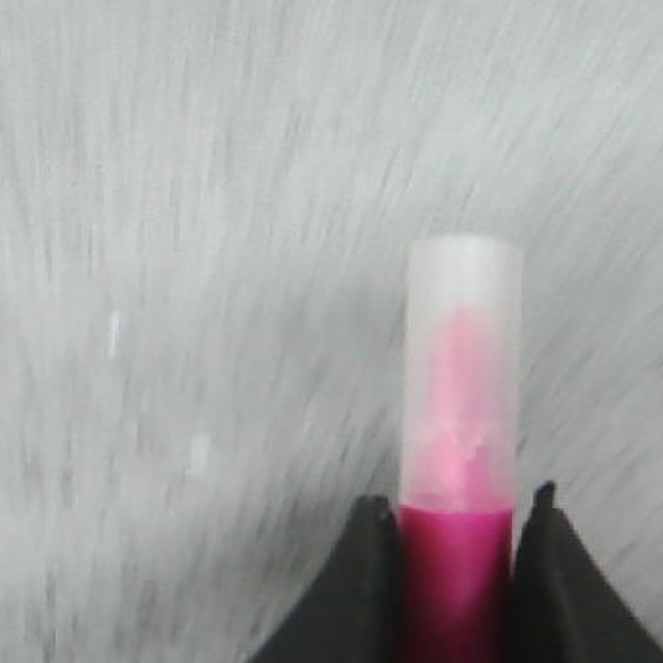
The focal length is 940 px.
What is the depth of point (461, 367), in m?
0.110
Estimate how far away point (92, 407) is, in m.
0.226
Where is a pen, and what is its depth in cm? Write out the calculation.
Location: (457, 461)
Edge pixels: (397, 518), (510, 523)
Size in pixels = √((510 − 397)² + (523 − 518)²) = 113 px
True size ≈ 1.3 cm
Depth = focal length × true size ÷ size in pixels = 940 × 1.3 ÷ 113 = 10.8 cm
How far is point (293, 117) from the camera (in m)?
0.255
